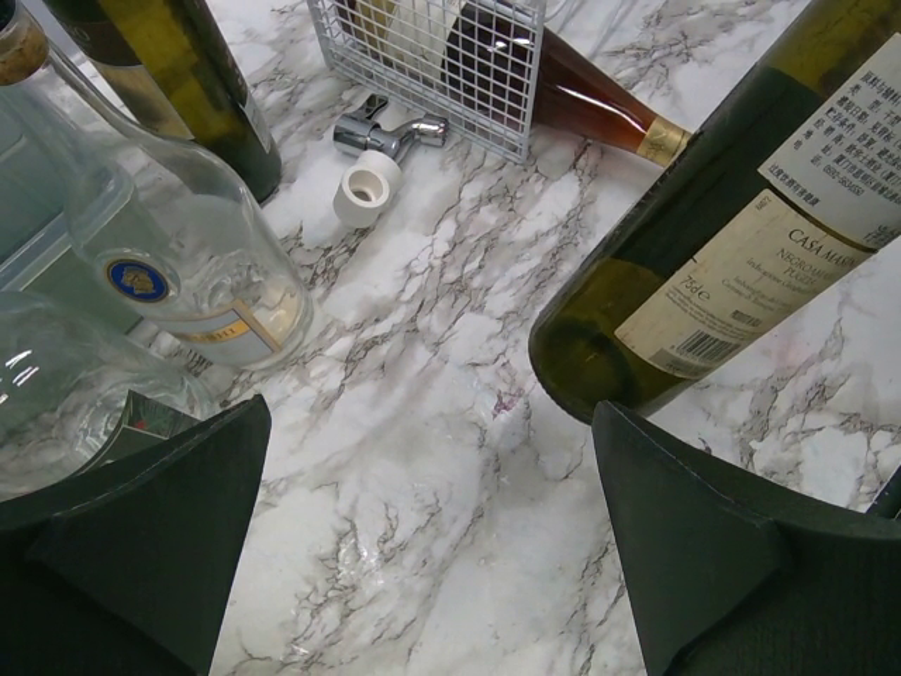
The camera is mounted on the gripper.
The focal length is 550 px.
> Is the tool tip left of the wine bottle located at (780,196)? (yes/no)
yes
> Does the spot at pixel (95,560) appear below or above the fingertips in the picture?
below
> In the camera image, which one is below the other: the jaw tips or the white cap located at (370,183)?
the jaw tips
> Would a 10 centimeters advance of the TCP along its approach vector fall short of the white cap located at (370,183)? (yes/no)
yes
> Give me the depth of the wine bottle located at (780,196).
17 centimeters
